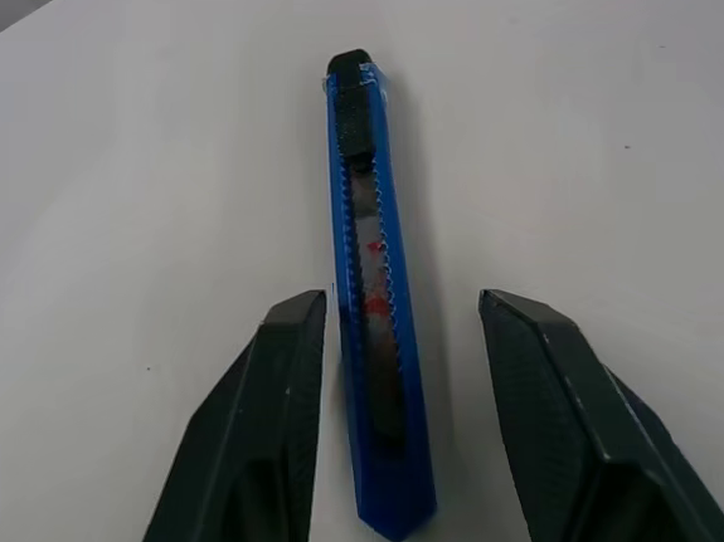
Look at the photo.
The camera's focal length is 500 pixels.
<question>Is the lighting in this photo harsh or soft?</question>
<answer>Soft, with faint shadows</answer>
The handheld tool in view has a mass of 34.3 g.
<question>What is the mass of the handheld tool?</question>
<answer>Its mass is 34.3 g.</answer>
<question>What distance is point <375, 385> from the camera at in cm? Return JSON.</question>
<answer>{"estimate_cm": 10.2}</answer>
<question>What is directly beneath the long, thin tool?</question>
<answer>A plain white surface</answer>
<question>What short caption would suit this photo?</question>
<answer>Gripper reaching for a blue cutter</answer>
